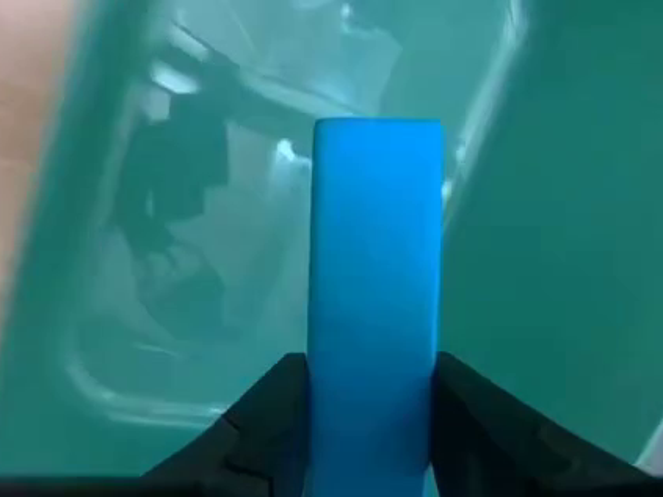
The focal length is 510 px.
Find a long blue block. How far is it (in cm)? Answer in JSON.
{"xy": [380, 155], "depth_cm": 9.5}
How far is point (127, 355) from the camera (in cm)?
20.4
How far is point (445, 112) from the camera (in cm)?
22.5
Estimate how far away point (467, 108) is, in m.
0.229
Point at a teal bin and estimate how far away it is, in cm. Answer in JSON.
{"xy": [623, 110], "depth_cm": 18.5}
